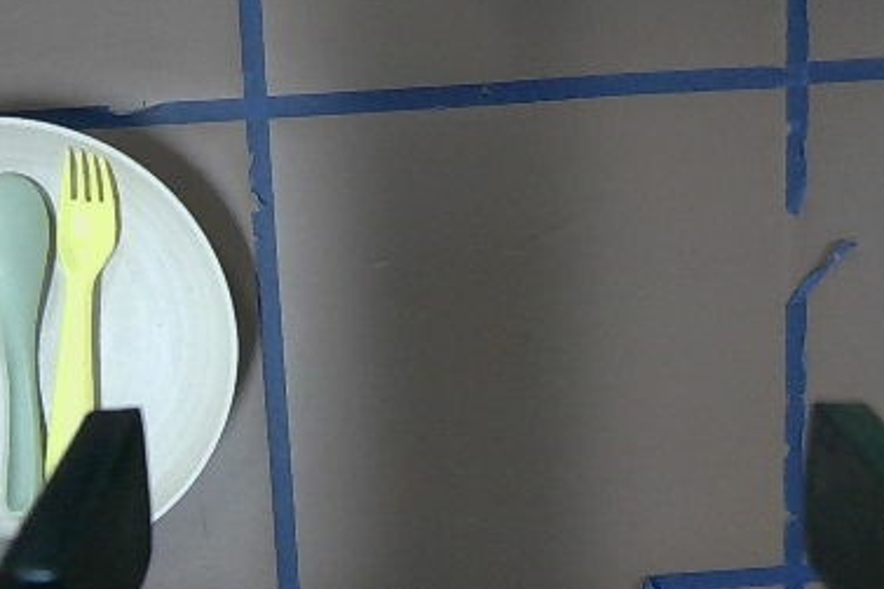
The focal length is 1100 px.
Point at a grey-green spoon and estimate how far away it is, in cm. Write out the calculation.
Location: (8, 231)
Opposite edges: (8, 174), (8, 505)
Size in pixels = 505 − 174 = 331 px
Physical size ≈ 15.2 cm
Depth = focal length × physical size ÷ size in pixels = 1100 × 15.2 ÷ 331 = 50.5 cm
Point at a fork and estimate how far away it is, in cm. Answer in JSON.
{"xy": [90, 195], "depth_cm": 47.9}
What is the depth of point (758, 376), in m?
0.507
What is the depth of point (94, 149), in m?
0.464
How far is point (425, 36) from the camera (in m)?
0.479
